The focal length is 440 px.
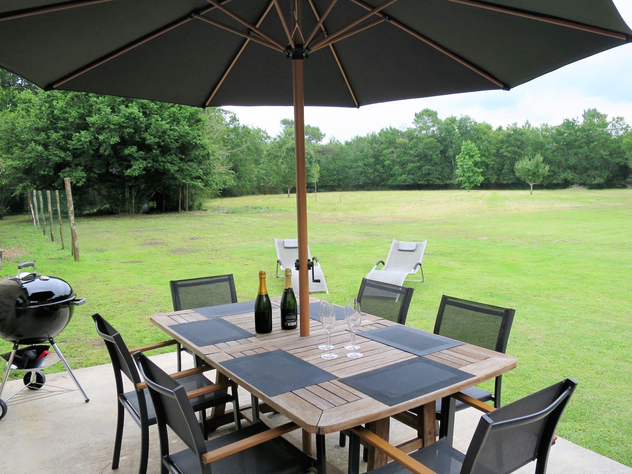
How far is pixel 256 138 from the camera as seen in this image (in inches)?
1247

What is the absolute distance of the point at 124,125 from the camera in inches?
700

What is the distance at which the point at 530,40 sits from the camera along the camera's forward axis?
2.06 meters

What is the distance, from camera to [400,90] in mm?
2830

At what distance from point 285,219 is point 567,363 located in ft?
50.9

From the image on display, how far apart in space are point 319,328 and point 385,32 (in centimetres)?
169

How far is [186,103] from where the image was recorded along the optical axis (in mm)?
2964

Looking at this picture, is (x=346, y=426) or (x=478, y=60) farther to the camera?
(x=478, y=60)

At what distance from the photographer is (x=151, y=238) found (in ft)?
43.9

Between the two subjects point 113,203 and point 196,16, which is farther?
point 113,203

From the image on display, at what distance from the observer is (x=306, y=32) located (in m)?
2.62

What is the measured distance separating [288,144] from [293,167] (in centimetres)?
157

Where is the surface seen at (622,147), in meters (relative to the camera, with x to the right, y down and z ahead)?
(12.27, -3.59, 17.47)

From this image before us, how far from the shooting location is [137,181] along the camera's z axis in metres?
19.1

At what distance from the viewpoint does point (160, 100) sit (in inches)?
114

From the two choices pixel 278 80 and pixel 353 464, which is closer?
pixel 353 464

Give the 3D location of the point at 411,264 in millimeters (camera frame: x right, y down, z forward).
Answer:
(1563, 448, 7179)

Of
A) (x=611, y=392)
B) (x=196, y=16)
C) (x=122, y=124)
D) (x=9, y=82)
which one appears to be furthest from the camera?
(x=9, y=82)

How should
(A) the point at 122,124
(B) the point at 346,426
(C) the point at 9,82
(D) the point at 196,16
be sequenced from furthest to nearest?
(C) the point at 9,82 → (A) the point at 122,124 → (D) the point at 196,16 → (B) the point at 346,426

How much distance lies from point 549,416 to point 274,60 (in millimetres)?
2423

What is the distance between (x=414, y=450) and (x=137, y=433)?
1781mm

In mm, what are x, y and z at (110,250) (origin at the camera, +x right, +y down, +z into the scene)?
(-5296, 356, 11274)

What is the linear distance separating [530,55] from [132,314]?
225 inches
